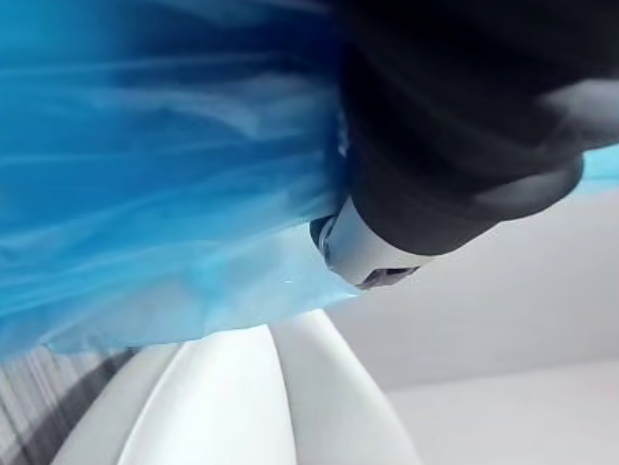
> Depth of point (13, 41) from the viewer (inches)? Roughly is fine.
Its depth is about 3 in.
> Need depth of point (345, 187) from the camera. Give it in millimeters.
The camera is 93 mm from point (345, 187).
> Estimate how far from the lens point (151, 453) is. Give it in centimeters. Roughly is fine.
I'd estimate 59 cm.
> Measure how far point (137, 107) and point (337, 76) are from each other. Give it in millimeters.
38 mm
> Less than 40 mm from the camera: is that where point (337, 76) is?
no
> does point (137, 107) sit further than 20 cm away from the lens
no
